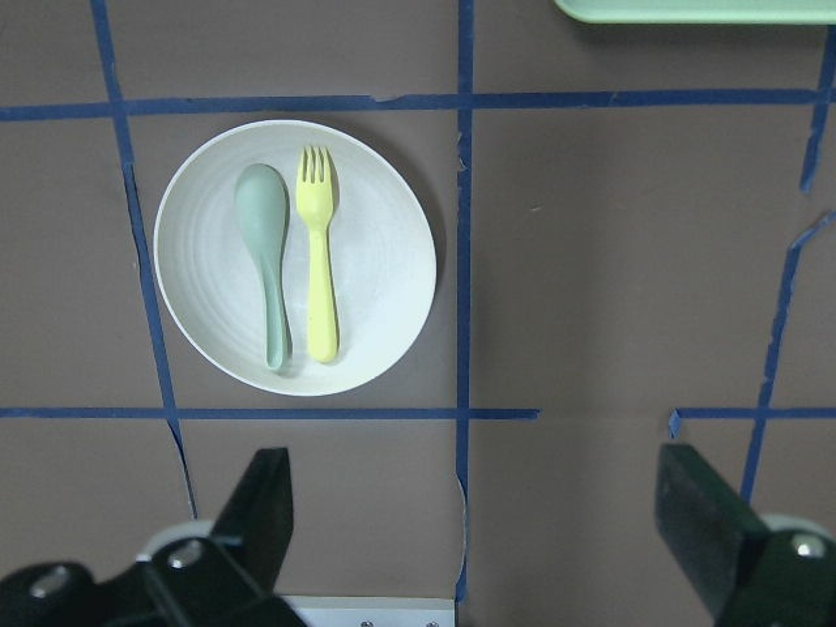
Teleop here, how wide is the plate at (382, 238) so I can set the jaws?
Roughly 19.6 cm.
